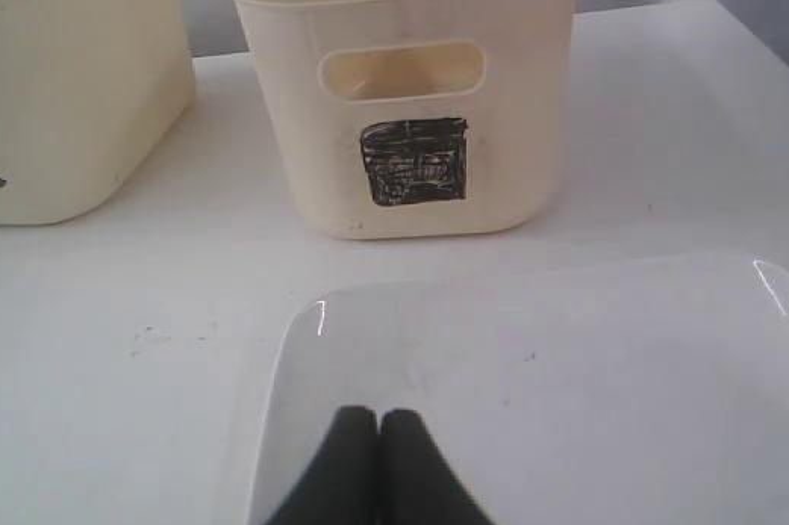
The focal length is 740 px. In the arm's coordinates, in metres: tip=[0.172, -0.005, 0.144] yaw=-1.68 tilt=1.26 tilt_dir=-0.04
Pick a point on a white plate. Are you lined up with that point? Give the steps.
White plate: at (574, 427)
Where the gripper would land, going straight down: below the image
Error right in the image ≈ 0.060 m
Error up in the image ≈ 0.131 m
Image right, in the arm's axes = (cos(yaw), sin(yaw)) = (cos(-1.68), sin(-1.68)) = (-0.109, -0.994)
Image up, in the arm's axes = (-sin(yaw), cos(yaw)) = (0.994, -0.109)
Move = error right × image right + error up × image up = 0.060 × (-0.109, -0.994) + 0.131 × (0.994, -0.109) = (0.124, -0.074) m
Target = tip + move = (0.172, -0.005) + (0.124, -0.074) = (0.296, -0.079) m
Distance to move = √(0.124² + (-0.074)²) = 0.144 m
Lined up (within 0.02 m)? 0.144 ≥ 0.02, so no
